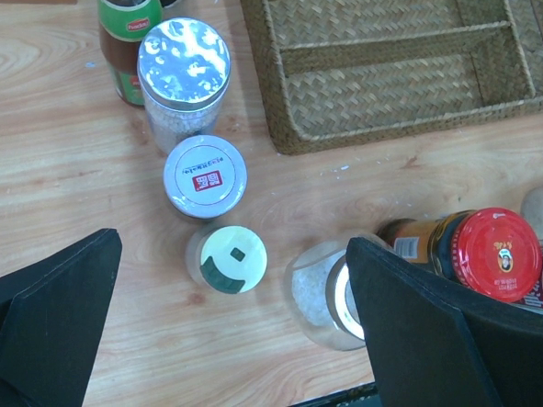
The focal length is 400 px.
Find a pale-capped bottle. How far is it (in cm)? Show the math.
Position in the image: (231, 260)
Endpoints: (221, 292), (230, 226)
Span in the image = √((230 - 221)² + (292 - 226)²) = 67 px
True span ≈ 4.5 cm
Distance from the camera = focal length · true span / span in the image = 400 · 4.5 / 67 = 26.9 cm
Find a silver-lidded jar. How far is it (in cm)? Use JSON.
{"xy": [184, 62], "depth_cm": 24.0}
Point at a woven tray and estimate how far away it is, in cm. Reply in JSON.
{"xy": [424, 58], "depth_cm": 43.8}
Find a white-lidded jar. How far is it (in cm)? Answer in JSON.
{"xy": [204, 175], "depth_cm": 28.9}
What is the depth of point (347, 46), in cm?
36.6
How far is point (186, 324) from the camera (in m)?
0.365
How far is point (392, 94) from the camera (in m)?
0.427
